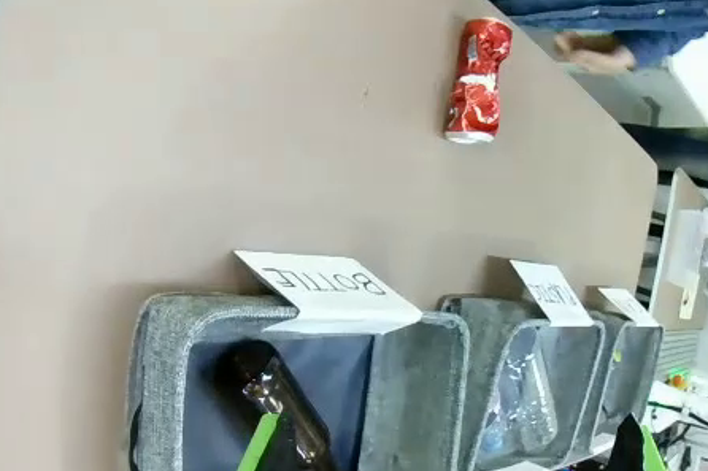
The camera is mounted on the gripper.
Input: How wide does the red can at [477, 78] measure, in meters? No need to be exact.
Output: My estimate is 0.05 meters.
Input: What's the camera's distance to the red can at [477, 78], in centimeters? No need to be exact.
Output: 55 centimeters.
